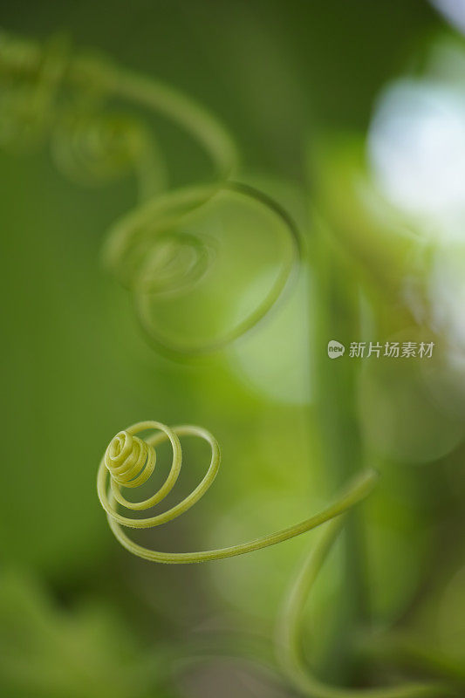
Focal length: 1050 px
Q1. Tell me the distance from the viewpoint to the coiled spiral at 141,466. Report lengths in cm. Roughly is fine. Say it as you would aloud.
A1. Eighteen centimetres

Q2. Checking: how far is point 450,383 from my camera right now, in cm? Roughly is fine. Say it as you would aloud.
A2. Twenty-six centimetres

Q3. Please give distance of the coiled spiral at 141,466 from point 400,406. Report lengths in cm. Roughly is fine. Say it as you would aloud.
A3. Ten centimetres

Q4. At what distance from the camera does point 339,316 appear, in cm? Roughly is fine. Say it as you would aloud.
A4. Twenty-six centimetres

